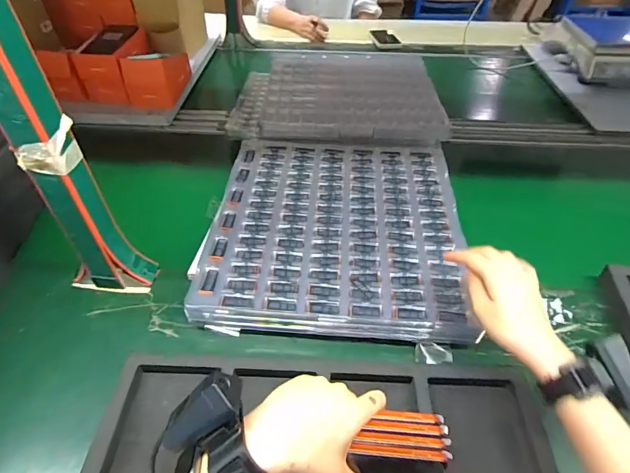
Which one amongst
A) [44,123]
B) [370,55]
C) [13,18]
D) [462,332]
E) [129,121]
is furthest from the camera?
[370,55]

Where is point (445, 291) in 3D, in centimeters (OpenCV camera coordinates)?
(17.9, 7.5, 54.6)

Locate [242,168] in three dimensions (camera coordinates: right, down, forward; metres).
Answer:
(-0.133, -0.124, 0.728)

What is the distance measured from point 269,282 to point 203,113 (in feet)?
1.973

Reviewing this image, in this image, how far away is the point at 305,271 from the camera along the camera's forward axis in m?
0.565

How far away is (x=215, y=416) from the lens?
12.14 inches

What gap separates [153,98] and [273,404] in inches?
32.74

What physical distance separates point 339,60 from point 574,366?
935 millimetres

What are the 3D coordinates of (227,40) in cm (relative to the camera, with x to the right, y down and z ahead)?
(-27.8, -62.6, 127.7)

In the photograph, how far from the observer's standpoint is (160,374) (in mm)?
506

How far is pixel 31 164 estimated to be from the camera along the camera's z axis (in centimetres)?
44.3

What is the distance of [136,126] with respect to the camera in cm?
91.3

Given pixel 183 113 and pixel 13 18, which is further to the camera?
pixel 183 113

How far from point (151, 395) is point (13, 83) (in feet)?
1.199

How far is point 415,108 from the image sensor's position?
88.1 centimetres

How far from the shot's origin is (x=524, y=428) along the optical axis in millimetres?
458

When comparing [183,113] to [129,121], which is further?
[183,113]

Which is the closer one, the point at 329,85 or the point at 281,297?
the point at 281,297

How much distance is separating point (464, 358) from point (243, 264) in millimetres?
326

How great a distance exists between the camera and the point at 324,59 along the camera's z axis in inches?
42.18

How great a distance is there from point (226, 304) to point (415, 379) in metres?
0.257

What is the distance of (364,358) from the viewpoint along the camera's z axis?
1.730 ft

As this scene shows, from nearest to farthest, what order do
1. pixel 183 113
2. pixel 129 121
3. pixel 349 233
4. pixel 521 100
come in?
1. pixel 349 233
2. pixel 129 121
3. pixel 183 113
4. pixel 521 100
